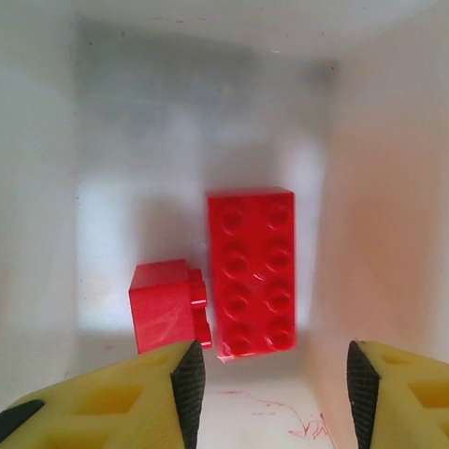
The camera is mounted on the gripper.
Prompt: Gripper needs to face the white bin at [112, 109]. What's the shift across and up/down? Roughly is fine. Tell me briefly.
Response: 6 cm left and 5 cm up, roughly.

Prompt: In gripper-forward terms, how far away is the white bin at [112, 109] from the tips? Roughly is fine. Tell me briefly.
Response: Roughly 7 cm.

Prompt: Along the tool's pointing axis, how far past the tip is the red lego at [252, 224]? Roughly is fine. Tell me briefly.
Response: Approx. 5 cm.

